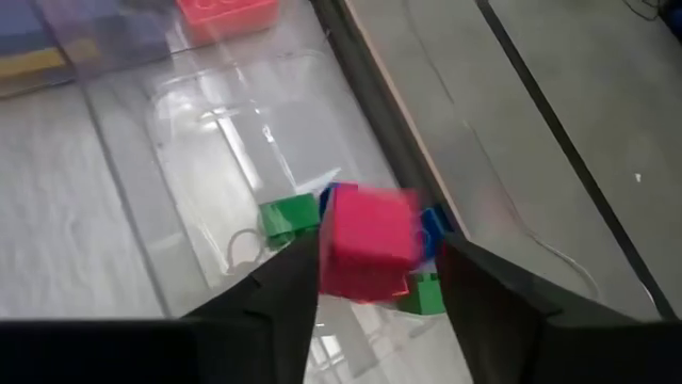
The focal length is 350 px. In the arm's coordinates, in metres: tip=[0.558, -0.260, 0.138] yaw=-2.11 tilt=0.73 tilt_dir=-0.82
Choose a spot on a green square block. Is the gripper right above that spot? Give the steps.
Green square block: pixel (420, 303)
Where the gripper would land: (309, 284)
Error right in the image ≈ 0.062 m
Error up in the image ≈ -0.012 m
Image right, in the arm's axes = (cos(yaw), sin(yaw)) = (cos(-2.11), sin(-2.11)) = (-0.513, -0.858)
Image up, in the arm's axes = (-sin(yaw), cos(yaw)) = (0.858, -0.513)
Move = error right × image right + error up × image up = 0.062 × (-0.513, -0.858) + (-0.012) × (0.858, -0.513) = (-0.042, -0.047) m
Goal = tip + move = (0.558, -0.260) + (-0.042, -0.047) = (0.516, -0.307) m
Distance to move = √((-0.042)² + (-0.047)²) = 0.063 m
Lined up (within 0.02 m)? 0.063 ≥ 0.02, so no
